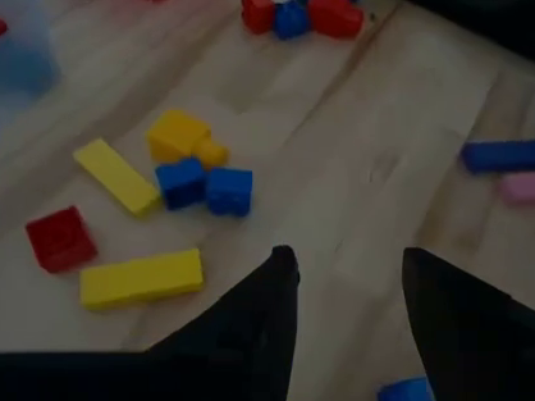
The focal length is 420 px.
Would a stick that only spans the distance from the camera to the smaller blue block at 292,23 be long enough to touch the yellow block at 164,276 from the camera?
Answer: yes
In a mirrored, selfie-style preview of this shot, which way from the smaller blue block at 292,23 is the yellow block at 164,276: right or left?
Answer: right
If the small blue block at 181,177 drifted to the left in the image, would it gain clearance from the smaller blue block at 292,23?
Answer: yes
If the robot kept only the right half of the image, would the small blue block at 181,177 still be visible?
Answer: no
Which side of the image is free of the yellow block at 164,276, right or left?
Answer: right
